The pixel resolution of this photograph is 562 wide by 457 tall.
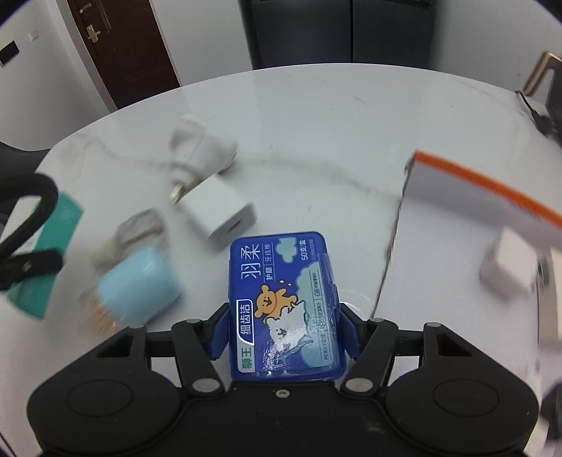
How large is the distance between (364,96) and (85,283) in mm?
377

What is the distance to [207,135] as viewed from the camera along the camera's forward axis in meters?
0.202

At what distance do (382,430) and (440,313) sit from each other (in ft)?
0.440

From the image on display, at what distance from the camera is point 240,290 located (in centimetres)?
12.8

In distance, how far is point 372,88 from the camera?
0.299 meters

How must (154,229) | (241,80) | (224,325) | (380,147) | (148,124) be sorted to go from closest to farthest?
1. (224,325)
2. (154,229)
3. (380,147)
4. (148,124)
5. (241,80)

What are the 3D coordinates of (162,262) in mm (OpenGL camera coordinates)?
(-77, -10, -156)

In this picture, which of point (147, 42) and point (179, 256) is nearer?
point (179, 256)

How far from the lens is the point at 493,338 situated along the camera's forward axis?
129 mm

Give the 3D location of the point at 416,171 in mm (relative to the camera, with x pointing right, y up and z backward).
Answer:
(98, 56, -171)

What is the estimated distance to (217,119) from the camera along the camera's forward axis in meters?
0.288

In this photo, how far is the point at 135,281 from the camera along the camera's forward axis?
0.464 ft

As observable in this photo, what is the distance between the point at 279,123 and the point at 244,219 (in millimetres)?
140

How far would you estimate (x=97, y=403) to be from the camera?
0.133 feet

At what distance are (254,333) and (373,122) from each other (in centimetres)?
25.1

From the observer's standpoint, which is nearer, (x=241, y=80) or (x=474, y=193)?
(x=474, y=193)

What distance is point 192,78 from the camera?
961 mm

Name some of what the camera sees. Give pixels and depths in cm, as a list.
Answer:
- tray [475, 182]: 15.2 cm
- blue dental floss box [282, 301]: 12.4 cm
